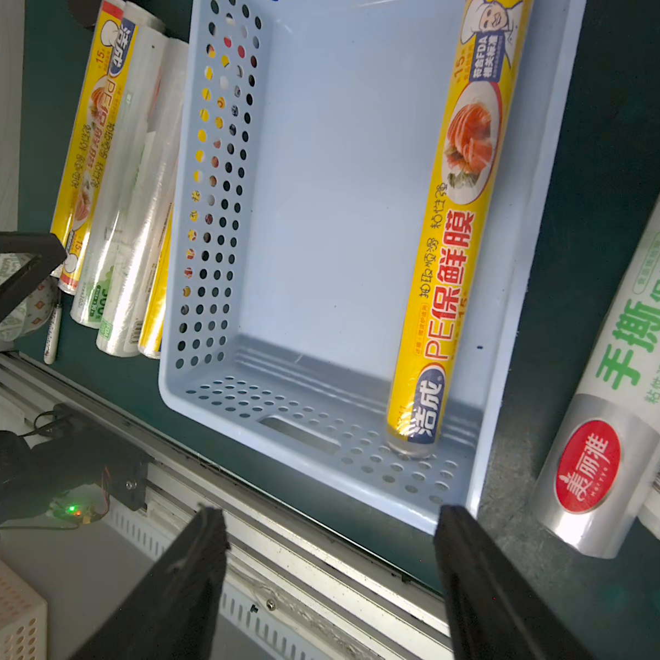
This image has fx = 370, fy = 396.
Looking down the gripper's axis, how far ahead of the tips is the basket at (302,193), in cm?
28
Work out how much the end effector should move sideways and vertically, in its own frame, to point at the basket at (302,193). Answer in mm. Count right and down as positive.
-17, -38
